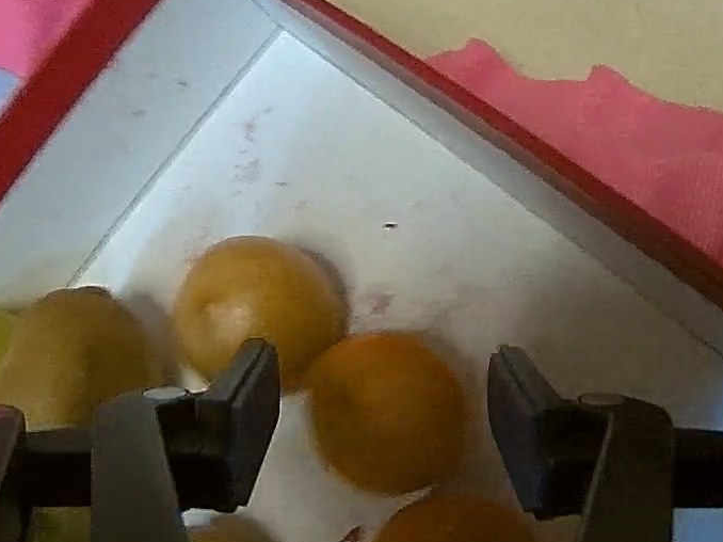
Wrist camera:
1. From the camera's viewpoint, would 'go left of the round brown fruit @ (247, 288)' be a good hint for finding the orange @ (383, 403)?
no
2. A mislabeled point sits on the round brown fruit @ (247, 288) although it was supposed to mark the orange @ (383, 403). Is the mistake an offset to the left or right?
left
